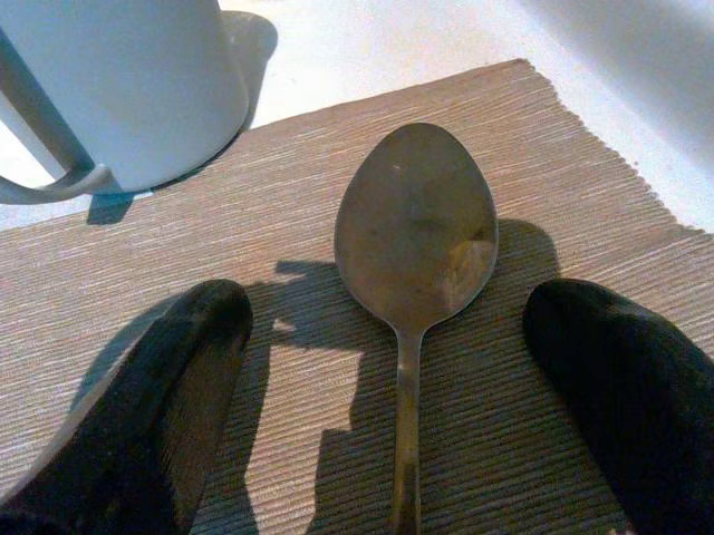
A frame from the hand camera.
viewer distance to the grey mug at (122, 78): 119 mm
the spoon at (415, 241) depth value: 111 mm
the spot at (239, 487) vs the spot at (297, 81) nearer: the spot at (239, 487)
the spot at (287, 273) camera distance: 121 mm
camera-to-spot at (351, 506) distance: 88 mm
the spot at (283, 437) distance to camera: 96 mm
